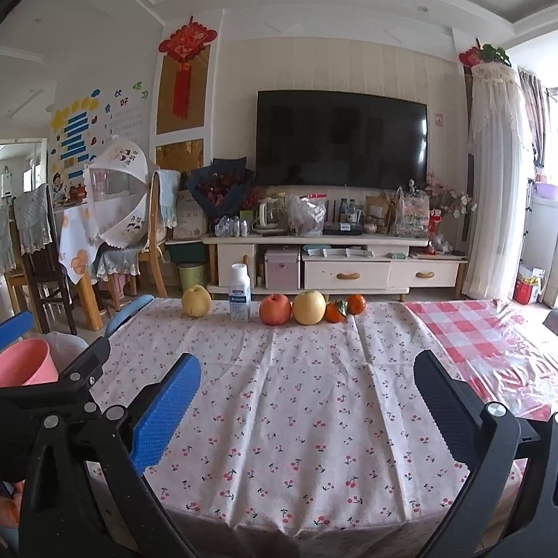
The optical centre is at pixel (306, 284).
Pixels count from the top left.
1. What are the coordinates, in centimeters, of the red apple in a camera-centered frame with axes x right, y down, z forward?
(-7.9, 6.5, 60.4)
